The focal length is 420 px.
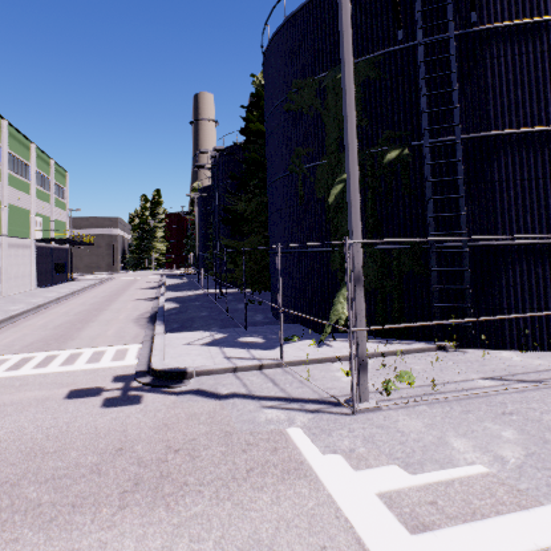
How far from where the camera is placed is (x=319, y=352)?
11993 millimetres

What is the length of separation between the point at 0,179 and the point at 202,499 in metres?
38.3

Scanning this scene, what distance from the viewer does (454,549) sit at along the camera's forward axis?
4665mm

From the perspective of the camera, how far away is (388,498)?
5574mm

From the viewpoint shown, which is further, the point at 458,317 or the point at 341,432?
the point at 458,317

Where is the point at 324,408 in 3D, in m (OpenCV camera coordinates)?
(0.92, 2.42, 8.29)

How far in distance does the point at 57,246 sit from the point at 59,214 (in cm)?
421

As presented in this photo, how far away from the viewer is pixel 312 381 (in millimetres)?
9911

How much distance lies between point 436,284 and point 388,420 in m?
5.81

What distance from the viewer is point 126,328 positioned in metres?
18.7

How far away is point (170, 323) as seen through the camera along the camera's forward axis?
20.3 meters

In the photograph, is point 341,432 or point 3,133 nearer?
point 341,432

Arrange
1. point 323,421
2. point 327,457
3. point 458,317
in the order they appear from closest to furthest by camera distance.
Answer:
point 327,457 → point 323,421 → point 458,317

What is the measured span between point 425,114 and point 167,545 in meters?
11.8

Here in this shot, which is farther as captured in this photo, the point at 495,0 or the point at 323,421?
the point at 495,0

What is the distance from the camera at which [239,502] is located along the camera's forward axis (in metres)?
5.61

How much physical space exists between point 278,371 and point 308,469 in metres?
4.55

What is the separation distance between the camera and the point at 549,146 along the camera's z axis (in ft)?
37.2

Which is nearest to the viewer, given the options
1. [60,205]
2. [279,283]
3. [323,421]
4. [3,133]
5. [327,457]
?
[327,457]

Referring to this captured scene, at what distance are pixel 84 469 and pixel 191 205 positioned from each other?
64.3m

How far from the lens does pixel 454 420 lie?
24.7 feet

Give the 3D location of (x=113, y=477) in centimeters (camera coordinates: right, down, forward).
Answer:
(-226, 277, 633)

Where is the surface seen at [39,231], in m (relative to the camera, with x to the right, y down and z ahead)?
(-25.63, -4.95, 45.88)
